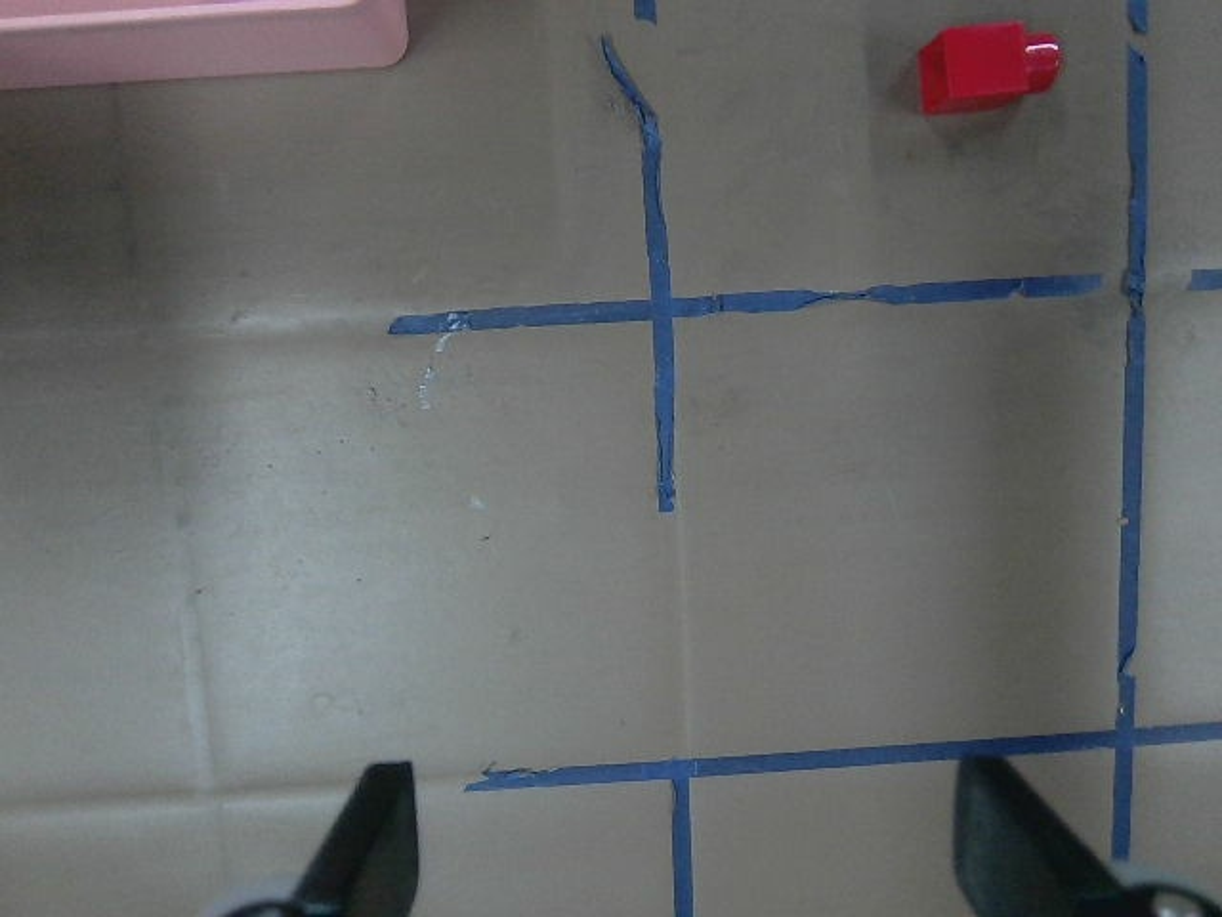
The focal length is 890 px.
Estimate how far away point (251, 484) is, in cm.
44.1
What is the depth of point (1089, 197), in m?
0.431
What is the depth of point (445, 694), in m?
0.459
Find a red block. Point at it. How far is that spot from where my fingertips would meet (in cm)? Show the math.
Where the fingertips would meet: pixel (681, 781), depth ≈ 16.0 cm
Red block: pixel (982, 67), depth ≈ 39.1 cm
Forward = object depth - fingertip depth = 39.1 - 16.0 = 23.1 cm
Right of the fingertips ≈ 15.1 cm
Down from the fingertips ≈ -23.2 cm
Straight-line distance = sqrt(forward^2 + right^2 + down^2) = sqrt(23.1^2 + 15.1^2 + (-23.2)^2) = 36.1 cm
